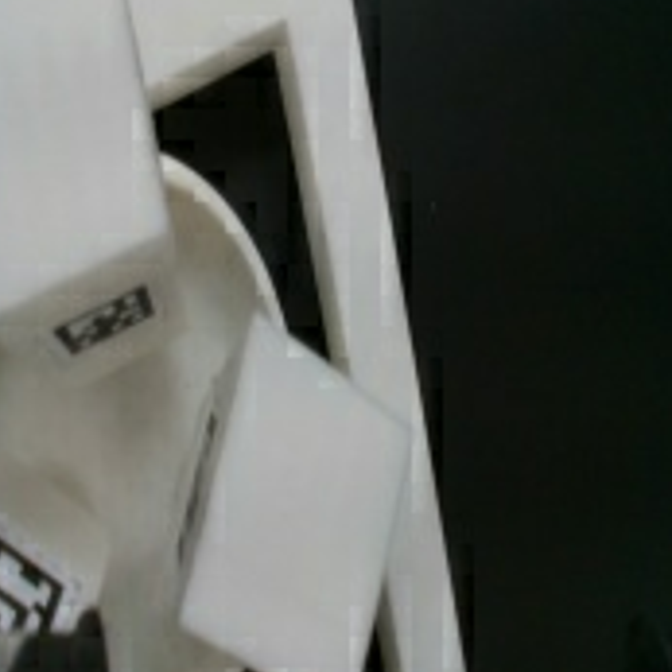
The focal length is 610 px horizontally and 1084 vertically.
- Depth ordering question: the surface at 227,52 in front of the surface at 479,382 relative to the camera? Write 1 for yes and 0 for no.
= 1
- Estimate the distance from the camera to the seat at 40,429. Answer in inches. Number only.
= 7.4
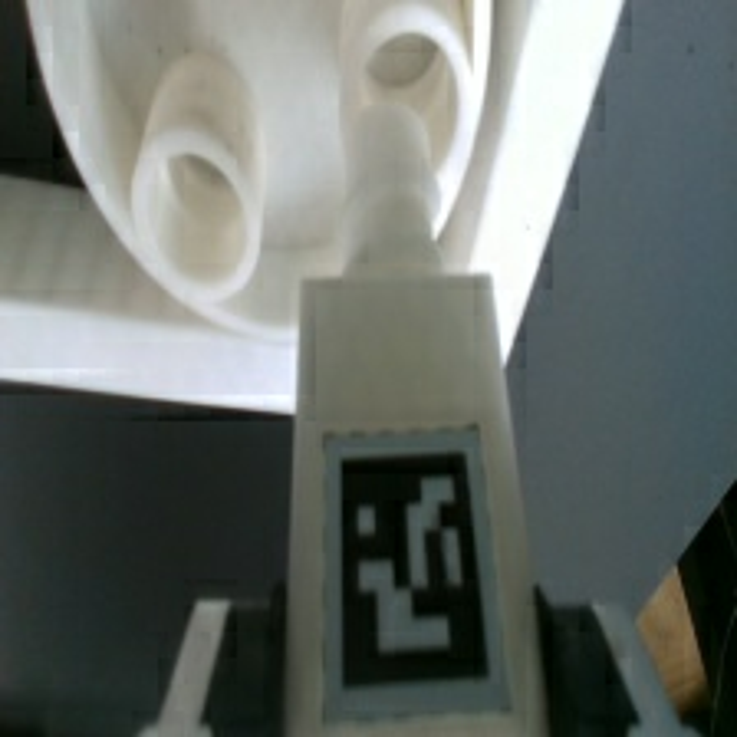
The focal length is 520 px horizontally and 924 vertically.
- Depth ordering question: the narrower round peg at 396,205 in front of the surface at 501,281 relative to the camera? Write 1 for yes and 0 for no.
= 1
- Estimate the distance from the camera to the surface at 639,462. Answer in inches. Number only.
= 9.8
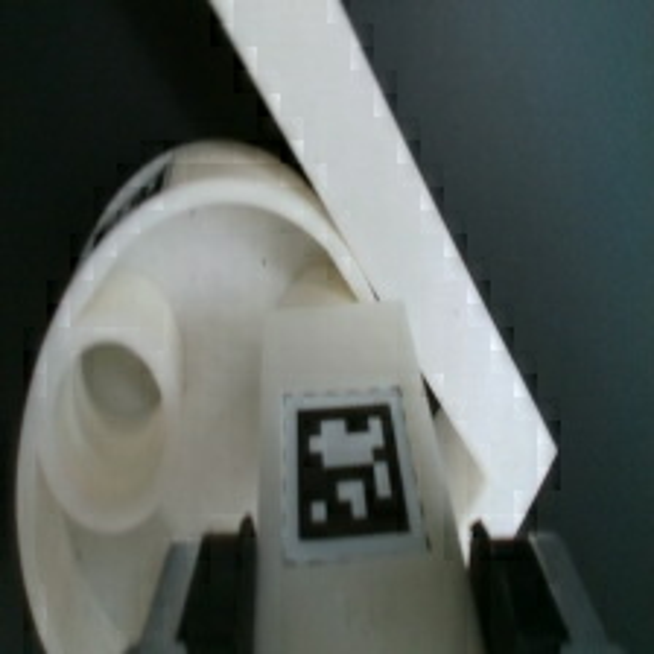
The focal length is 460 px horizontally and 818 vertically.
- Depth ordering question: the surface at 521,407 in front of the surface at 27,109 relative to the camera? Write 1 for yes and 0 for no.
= 0
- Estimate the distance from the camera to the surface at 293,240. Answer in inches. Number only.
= 5.3
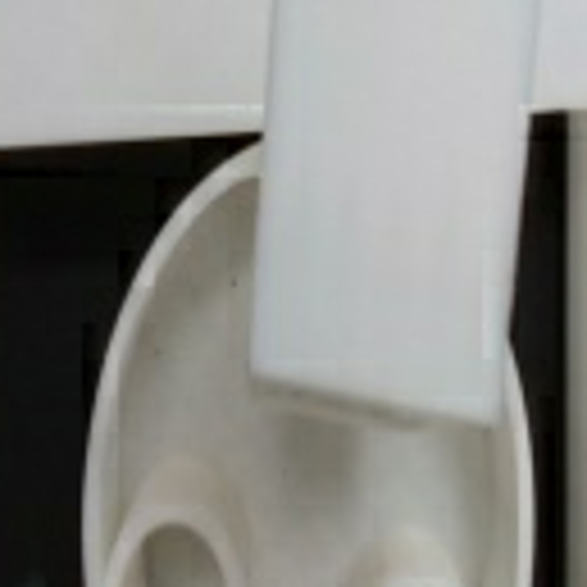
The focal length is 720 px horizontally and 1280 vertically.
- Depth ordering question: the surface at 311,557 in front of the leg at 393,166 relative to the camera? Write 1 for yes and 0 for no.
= 0
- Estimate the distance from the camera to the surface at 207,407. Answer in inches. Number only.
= 7.1
